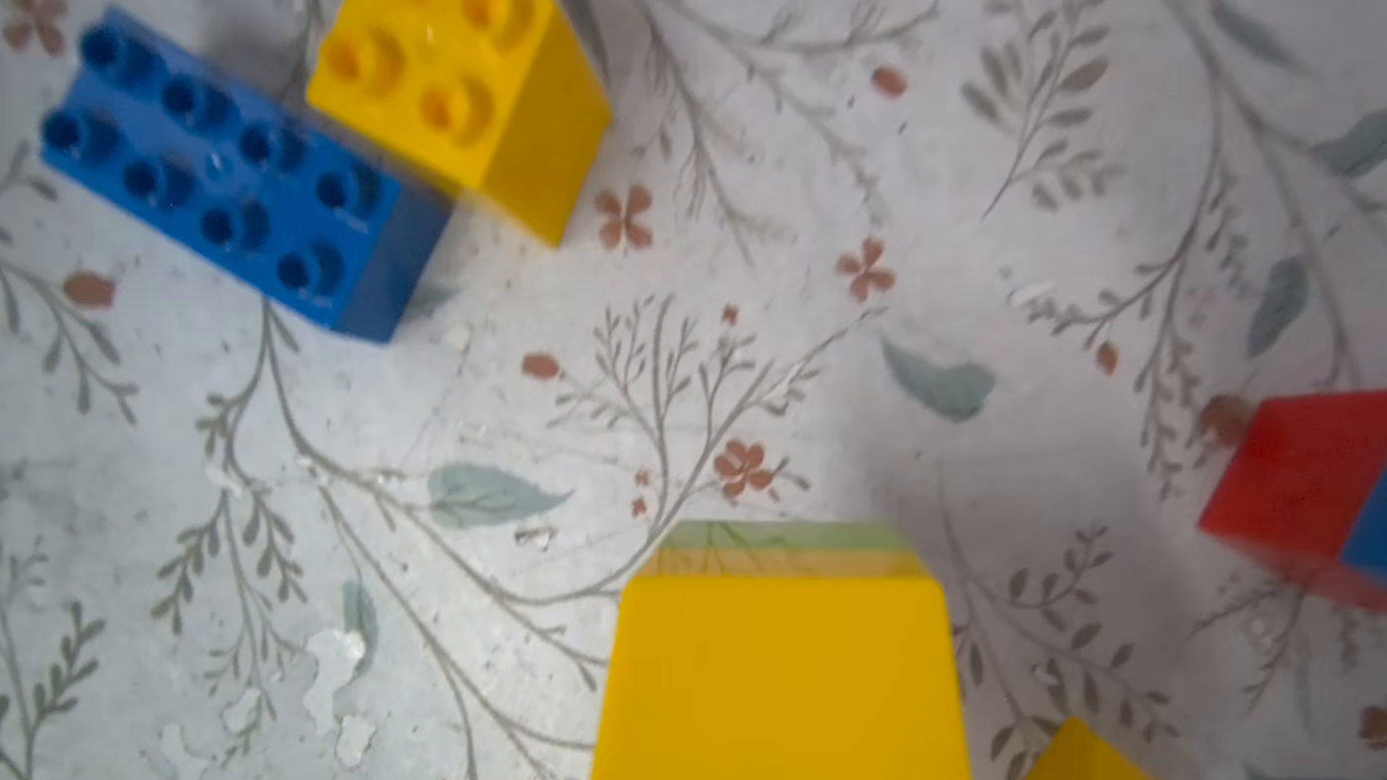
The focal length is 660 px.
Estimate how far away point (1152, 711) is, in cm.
15.5
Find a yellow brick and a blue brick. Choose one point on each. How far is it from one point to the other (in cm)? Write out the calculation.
Yellow brick: pixel (451, 72), depth ≈ 10.9 cm
Blue brick: pixel (162, 134), depth ≈ 12.9 cm
Gap across the image ≈ 6.6 cm
Depth gap = 12.9 - 10.9 = 2.0 cm
Distance = √(gap across the image² + depth gap²) = √(6.6² + 2.0²) = 6.9 cm
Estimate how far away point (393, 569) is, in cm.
15.1
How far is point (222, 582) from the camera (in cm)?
15.0
